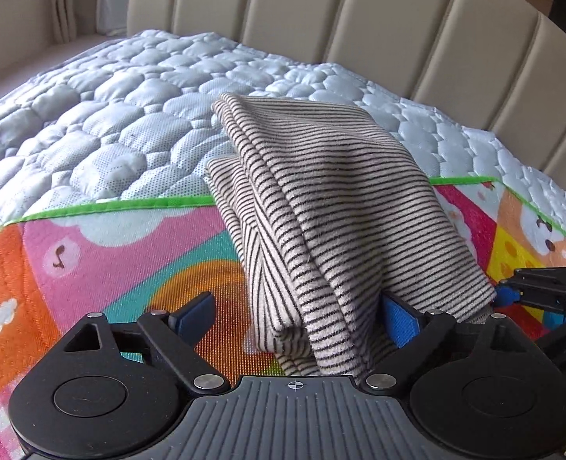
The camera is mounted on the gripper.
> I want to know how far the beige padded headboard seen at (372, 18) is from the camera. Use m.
0.420 metres.
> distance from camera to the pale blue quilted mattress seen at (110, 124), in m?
0.273 metres.
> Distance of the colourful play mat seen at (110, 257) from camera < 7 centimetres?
No.
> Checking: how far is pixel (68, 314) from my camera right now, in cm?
13.9 centimetres.
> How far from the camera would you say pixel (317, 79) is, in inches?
17.2 inches.
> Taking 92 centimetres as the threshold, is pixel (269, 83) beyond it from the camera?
No.
